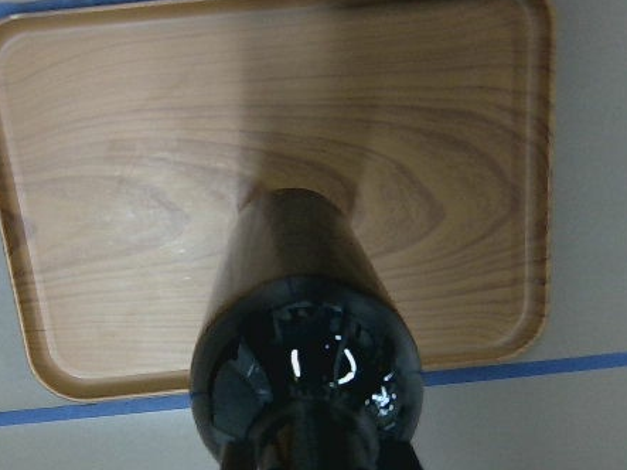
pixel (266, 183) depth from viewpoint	372 millimetres
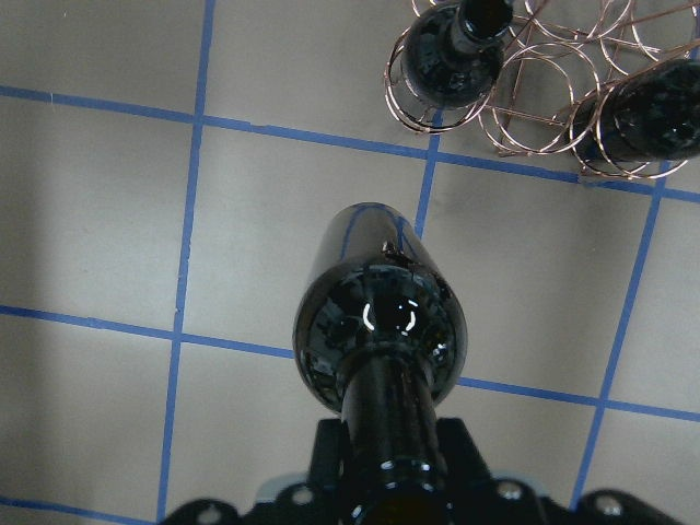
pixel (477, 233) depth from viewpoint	538 millimetres
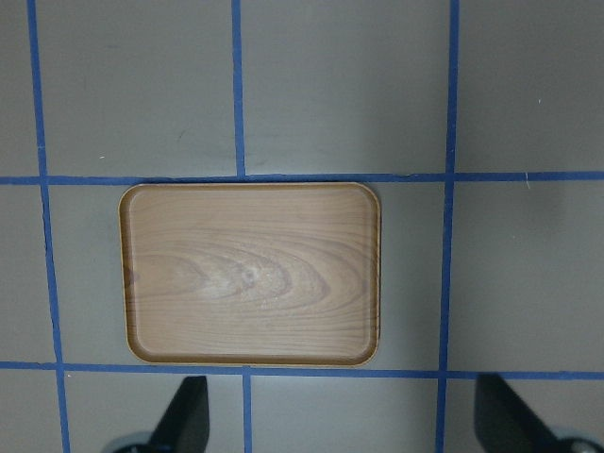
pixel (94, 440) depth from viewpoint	575 millimetres
